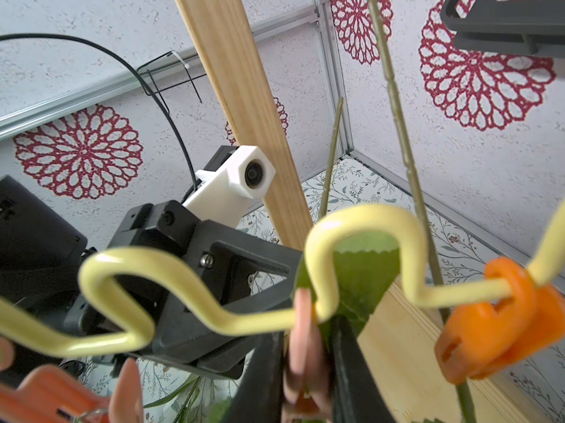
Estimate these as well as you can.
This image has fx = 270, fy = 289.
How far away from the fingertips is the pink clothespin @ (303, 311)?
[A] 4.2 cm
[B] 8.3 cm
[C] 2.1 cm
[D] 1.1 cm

C

